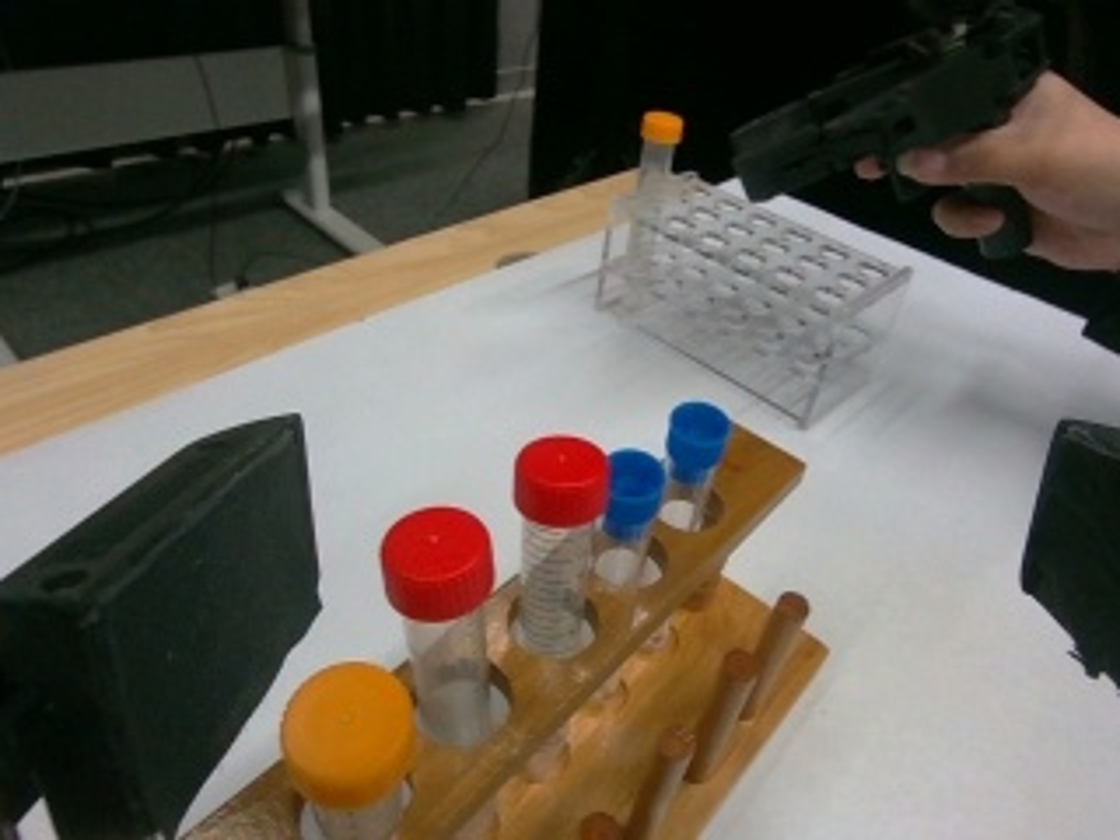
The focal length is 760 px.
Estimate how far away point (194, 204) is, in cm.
184.3
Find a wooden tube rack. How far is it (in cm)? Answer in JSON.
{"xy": [551, 687], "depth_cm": 17.6}
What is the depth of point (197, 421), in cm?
35.4
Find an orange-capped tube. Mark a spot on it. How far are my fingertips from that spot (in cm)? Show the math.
Where the fingertips would meet: at (663, 471), depth ≈ 11.4 cm
Orange-capped tube: at (348, 729), depth ≈ 12.8 cm
Ahead = object depth - fingertip depth = 12.8 - 11.4 = 1.4 cm
Right of the fingertips ≈ -5.2 cm
Down from the fingertips ≈ 4.5 cm
Straight-line distance = √(ahead² + right² + down²) = √(1.4² + (-5.2)² + 4.5²) = 7.0 cm
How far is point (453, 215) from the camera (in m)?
1.979
